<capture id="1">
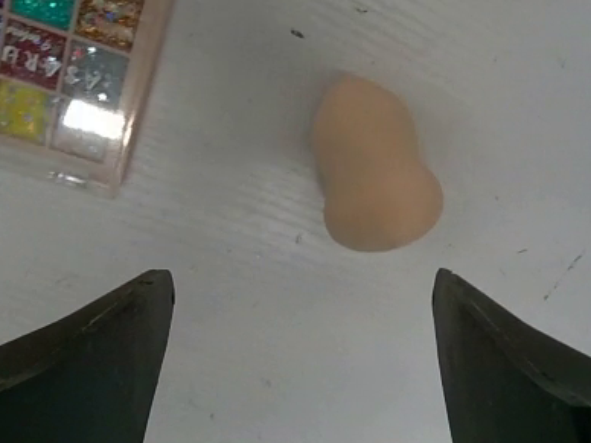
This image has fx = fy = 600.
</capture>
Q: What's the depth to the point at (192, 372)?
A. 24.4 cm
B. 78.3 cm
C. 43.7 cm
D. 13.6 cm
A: A. 24.4 cm
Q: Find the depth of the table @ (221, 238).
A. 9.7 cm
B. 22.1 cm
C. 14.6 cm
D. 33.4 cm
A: B. 22.1 cm
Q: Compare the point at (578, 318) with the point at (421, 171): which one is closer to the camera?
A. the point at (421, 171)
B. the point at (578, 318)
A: A. the point at (421, 171)
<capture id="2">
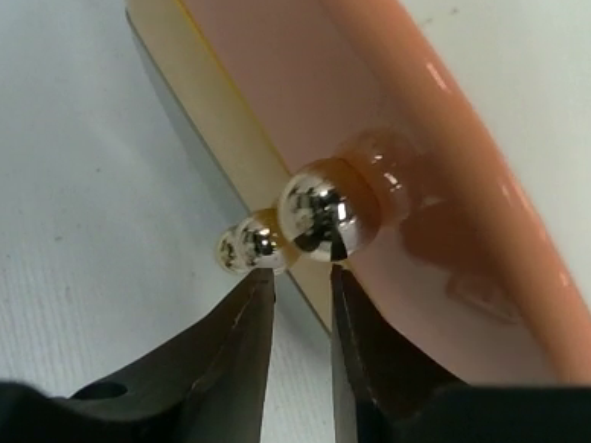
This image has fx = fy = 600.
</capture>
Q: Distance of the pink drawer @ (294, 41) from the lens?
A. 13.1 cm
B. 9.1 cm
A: A. 13.1 cm
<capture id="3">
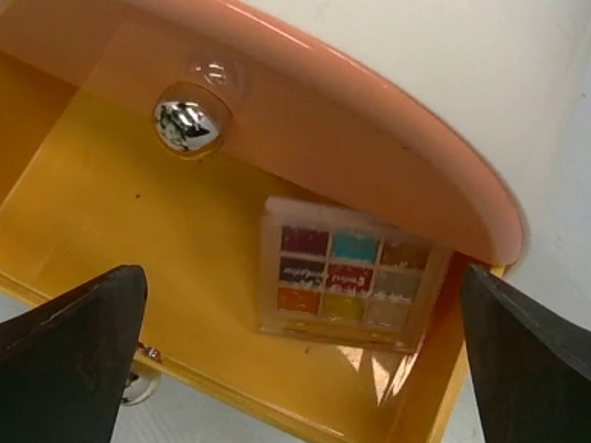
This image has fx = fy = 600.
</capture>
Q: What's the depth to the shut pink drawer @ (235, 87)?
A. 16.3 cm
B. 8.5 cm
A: A. 16.3 cm
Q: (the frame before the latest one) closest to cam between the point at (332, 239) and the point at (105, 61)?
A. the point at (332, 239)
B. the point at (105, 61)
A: A. the point at (332, 239)
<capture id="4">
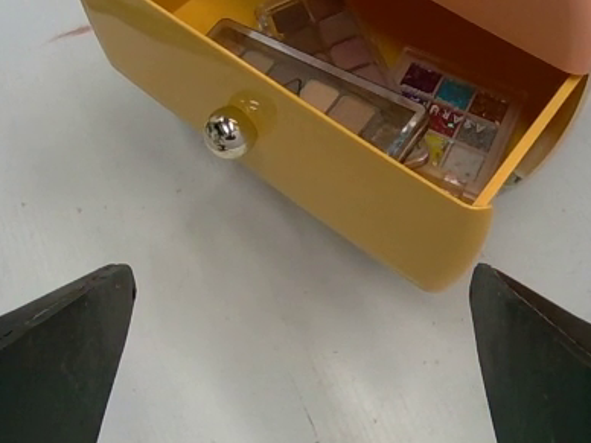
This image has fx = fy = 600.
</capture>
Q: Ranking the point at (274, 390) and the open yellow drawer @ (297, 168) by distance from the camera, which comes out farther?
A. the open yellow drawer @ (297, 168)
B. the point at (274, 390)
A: B. the point at (274, 390)
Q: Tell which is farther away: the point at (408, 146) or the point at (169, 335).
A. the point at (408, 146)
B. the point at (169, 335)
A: B. the point at (169, 335)
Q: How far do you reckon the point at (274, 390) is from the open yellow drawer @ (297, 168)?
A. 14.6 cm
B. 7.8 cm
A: A. 14.6 cm
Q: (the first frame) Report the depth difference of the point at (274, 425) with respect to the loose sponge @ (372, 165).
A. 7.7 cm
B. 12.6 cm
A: A. 7.7 cm
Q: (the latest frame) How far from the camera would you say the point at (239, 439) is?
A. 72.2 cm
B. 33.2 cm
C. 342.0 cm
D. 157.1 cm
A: B. 33.2 cm
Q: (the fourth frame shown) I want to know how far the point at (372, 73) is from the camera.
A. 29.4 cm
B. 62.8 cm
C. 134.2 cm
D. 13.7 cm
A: A. 29.4 cm
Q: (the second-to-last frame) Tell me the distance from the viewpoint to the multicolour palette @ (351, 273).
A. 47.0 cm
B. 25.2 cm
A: B. 25.2 cm
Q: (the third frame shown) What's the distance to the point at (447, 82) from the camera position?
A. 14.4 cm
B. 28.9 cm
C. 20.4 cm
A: A. 14.4 cm
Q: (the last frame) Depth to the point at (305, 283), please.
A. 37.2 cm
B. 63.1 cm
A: A. 37.2 cm
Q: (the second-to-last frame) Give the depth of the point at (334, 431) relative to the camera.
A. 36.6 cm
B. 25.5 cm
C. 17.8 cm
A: B. 25.5 cm
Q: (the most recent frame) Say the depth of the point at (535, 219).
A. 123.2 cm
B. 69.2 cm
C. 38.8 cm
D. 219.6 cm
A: C. 38.8 cm
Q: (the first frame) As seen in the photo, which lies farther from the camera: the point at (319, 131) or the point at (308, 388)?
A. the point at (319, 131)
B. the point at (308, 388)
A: B. the point at (308, 388)
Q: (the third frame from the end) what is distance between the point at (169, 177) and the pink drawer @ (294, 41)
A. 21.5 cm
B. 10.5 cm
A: A. 21.5 cm
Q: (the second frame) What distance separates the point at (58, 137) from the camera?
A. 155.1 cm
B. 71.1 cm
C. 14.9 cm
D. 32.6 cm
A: D. 32.6 cm
